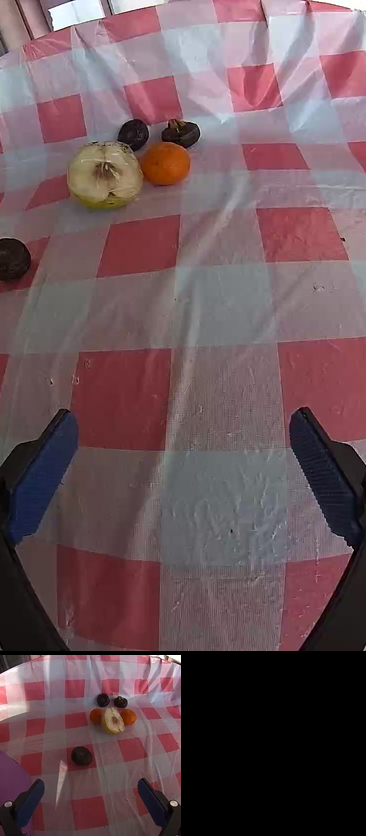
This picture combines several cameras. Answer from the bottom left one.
(1) What's the actual width across the dark wrinkled round fruit at [81, 755]?
Solution: My estimate is 4.1 cm.
